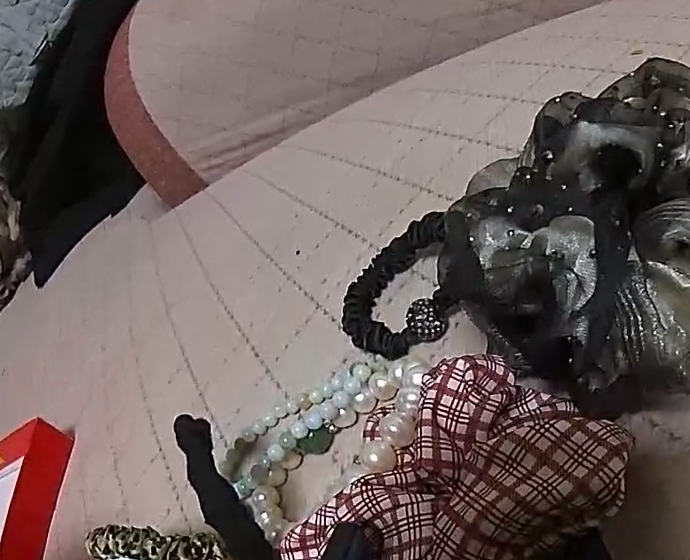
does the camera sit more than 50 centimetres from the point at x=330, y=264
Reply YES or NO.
NO
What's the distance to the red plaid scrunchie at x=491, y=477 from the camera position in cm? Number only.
9.9
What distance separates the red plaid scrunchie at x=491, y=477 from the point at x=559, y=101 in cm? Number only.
10.8
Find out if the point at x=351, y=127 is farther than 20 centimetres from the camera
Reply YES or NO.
YES
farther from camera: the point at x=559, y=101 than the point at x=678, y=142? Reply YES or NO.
YES
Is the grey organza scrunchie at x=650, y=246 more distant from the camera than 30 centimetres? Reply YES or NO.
NO
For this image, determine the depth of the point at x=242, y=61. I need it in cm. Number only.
43.4
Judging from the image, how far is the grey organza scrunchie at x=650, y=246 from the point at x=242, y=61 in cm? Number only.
40.3
